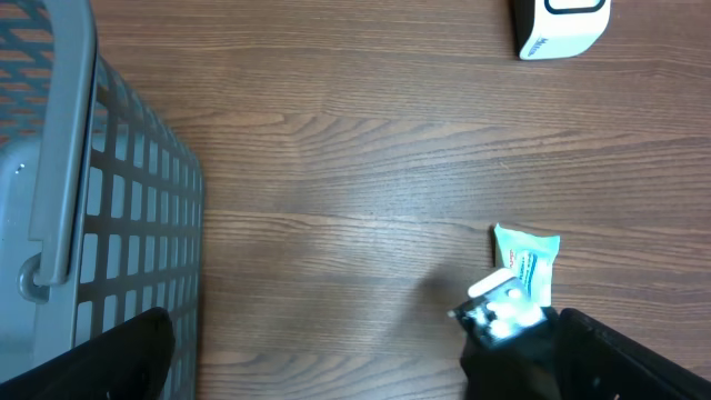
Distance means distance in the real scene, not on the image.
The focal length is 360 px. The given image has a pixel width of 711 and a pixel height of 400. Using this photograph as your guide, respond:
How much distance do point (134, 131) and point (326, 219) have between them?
0.231 metres

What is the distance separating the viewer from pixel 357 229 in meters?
0.433

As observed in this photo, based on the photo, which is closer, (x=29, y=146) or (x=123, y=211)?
(x=123, y=211)

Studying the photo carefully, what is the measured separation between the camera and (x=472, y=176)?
1.464 ft

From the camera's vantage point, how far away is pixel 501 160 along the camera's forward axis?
45.0 centimetres

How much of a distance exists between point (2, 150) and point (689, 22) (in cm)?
87.0

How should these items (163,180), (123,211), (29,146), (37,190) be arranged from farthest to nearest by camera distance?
(29,146) → (163,180) → (123,211) → (37,190)

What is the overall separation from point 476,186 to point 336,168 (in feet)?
0.570

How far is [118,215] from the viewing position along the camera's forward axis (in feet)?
0.758

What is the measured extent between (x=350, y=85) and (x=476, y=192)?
0.206 meters

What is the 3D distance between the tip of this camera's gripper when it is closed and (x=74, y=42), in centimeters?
18.5

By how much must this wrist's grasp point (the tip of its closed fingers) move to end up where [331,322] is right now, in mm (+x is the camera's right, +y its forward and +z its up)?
(-30, 324, -108)

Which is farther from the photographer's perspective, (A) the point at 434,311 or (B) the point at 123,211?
(A) the point at 434,311

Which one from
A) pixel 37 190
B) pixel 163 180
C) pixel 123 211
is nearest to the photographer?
pixel 37 190

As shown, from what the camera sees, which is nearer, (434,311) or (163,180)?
(163,180)

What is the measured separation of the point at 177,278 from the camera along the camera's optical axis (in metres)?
0.330

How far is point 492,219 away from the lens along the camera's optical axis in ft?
1.446

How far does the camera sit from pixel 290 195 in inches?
17.13

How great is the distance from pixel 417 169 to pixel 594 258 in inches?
9.63

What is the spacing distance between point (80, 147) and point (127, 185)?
0.263ft

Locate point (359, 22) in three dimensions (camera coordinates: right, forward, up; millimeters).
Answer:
(2, 465, 231)

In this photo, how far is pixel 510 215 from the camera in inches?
17.41

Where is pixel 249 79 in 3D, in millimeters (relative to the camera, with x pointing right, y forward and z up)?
(-136, 451, 152)

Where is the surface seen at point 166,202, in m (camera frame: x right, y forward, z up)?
(-0.163, 0.305, -0.002)

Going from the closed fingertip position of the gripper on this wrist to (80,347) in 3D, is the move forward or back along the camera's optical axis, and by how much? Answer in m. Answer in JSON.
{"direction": "back", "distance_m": 0.024}

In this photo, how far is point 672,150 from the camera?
46.1cm

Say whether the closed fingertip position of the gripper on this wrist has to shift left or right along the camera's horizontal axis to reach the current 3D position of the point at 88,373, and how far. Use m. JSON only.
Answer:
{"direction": "left", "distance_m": 0.050}
